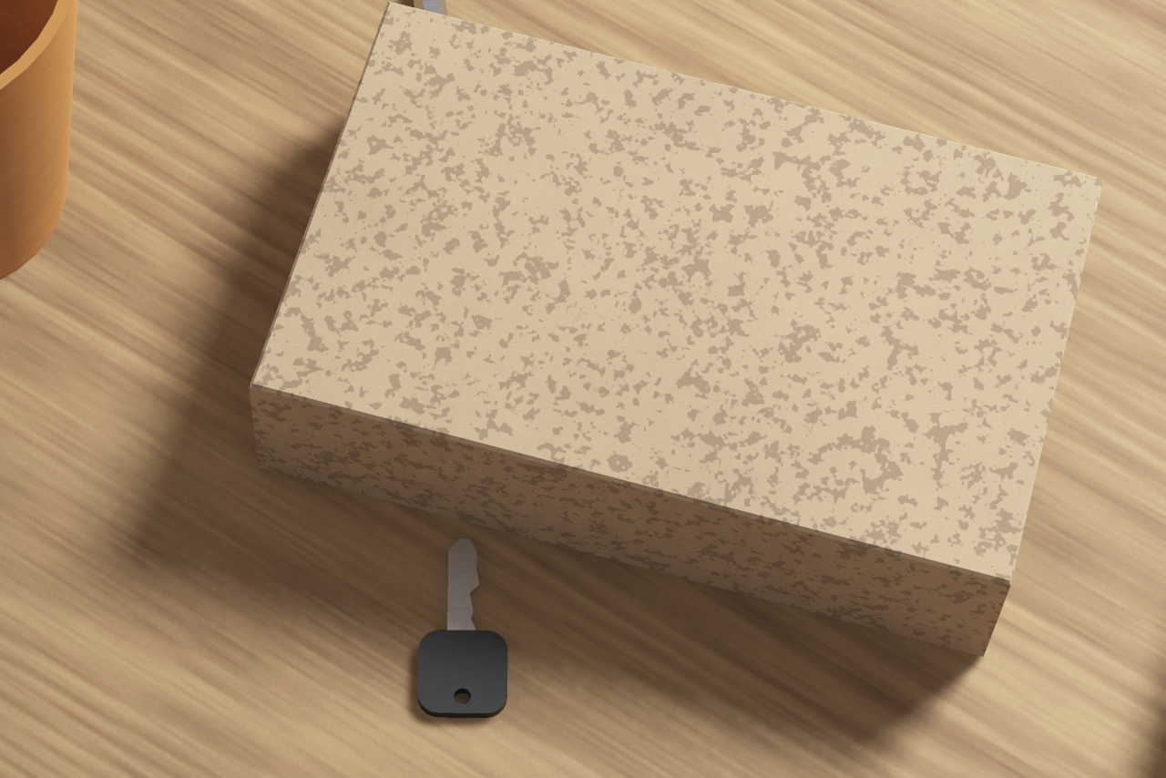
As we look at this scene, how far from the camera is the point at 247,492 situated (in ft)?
2.560

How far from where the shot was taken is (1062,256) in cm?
76.8

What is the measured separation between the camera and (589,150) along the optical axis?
777mm

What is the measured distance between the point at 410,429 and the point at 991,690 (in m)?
0.151

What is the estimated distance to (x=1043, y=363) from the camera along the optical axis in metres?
0.755

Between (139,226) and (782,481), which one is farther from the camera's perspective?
(139,226)

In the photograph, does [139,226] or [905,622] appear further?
[139,226]

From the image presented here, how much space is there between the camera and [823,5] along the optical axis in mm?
851

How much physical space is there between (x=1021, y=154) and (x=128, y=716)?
269 mm

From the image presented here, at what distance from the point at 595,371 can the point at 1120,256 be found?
0.502 feet

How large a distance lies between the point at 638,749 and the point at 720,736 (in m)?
0.019

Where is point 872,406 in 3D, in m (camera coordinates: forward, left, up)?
(0.748, -0.067, -0.004)

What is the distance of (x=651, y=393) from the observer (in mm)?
747

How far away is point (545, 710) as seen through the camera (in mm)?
757

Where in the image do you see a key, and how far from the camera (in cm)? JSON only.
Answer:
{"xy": [462, 651], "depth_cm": 76.0}

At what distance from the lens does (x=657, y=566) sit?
77.1 centimetres

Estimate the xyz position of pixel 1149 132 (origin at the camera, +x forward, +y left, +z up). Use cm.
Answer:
(83.6, -14.6, 6.6)
